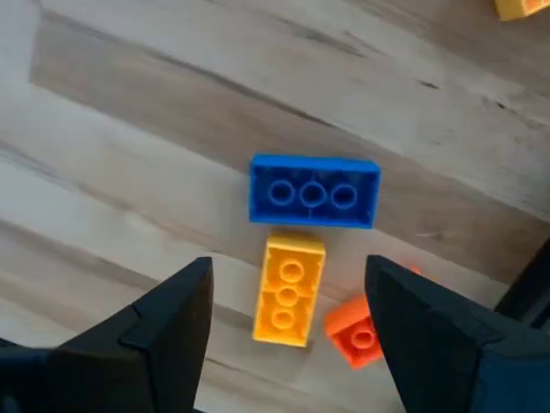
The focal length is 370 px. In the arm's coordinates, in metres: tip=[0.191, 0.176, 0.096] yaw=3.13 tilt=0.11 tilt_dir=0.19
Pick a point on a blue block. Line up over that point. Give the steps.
Blue block: pixel (314, 193)
Where the gripper would land: (296, 183)
Offset right in the image ≈ 0.009 m
Offset up in the image ≈ -0.006 m
Image right, in the arm's axes = (cos(yaw), sin(yaw)) = (cos(3.13), sin(3.13)) = (-1.000, 0.012)
Image up, in the arm's axes = (-sin(yaw), cos(yaw)) = (-0.012, -1.000)
Move = offset right · image right + offset up · image up = 0.009 · (-1.000, 0.012) + (-0.006) · (-0.012, -1.000) = (-0.009, 0.006) m
Target = tip + move = (0.191, 0.176) + (-0.009, 0.006) = (0.182, 0.182) m
Distance to move = √((-0.009)² + 0.006²) = 0.011 m
Lined up to begin with (within 0.02 m)? 0.011 < 0.02, so yes
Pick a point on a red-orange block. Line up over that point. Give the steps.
Red-orange block: pixel (356, 330)
Where the gripper would land: (296, 183)
Offset right in the image ≈ 0.039 m
Offset up in the image ≈ -0.093 m
Image right, in the arm's axes = (cos(yaw), sin(yaw)) = (cos(3.13), sin(3.13)) = (-1.000, 0.012)
Image up, in the arm's axes = (-sin(yaw), cos(yaw)) = (-0.012, -1.000)
Move = offset right · image right + offset up · image up = 0.039 · (-1.000, 0.012) + (-0.093) · (-0.012, -1.000) = (-0.038, 0.093) m
Target = tip + move = (0.191, 0.176) + (-0.038, 0.093) = (0.153, 0.269) m
Distance to move = √((-0.038)² + 0.093²) = 0.100 m
Lined up to begin with (within 0.02 m)? 0.100 ≥ 0.02, so no
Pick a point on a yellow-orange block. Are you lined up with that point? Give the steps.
Yellow-orange block: pixel (288, 289)
Where the gripper would land: (296, 183)
Offset right in the image ≈ -0.002 m
Offset up in the image ≈ -0.065 m
Image right, in the arm's axes = (cos(yaw), sin(yaw)) = (cos(3.13), sin(3.13)) = (-1.000, 0.012)
Image up, in the arm's axes = (-sin(yaw), cos(yaw)) = (-0.012, -1.000)
Move = offset right · image right + offset up · image up = -0.002 · (-1.000, 0.012) + (-0.065) · (-0.012, -1.000) = (0.003, 0.065) m
Target = tip + move = (0.191, 0.176) + (0.003, 0.065) = (0.194, 0.241) m
Distance to move = √(0.003² + 0.065²) = 0.065 m
Lined up (within 0.02 m)? 0.065 ≥ 0.02, so no
